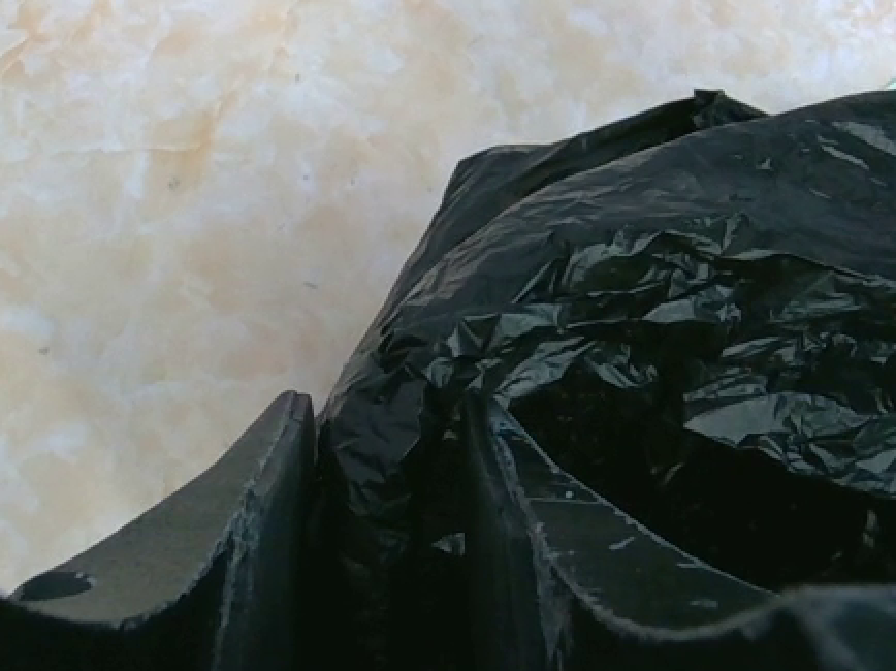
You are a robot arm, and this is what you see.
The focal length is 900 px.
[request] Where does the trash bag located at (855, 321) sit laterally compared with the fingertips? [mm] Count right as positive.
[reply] +81
